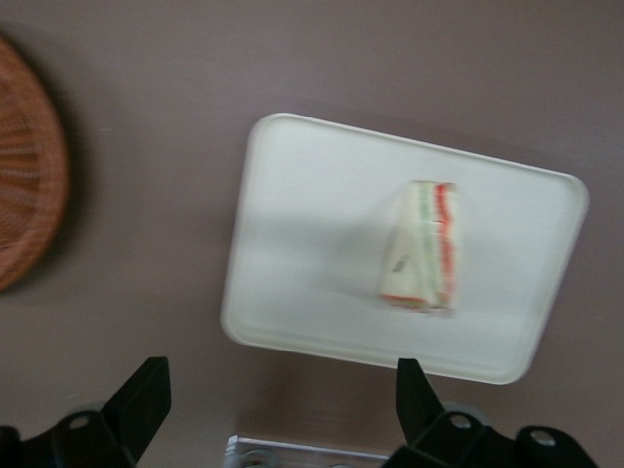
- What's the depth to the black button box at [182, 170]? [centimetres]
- I can't tell, because I don't see any black button box.
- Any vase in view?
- No
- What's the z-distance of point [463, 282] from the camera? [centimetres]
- 45.0 centimeters
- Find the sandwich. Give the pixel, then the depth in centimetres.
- [424, 249], 43.8 centimeters
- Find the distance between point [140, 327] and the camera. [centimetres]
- 45.5 centimeters
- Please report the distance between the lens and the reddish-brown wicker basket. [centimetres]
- 40.1 centimeters
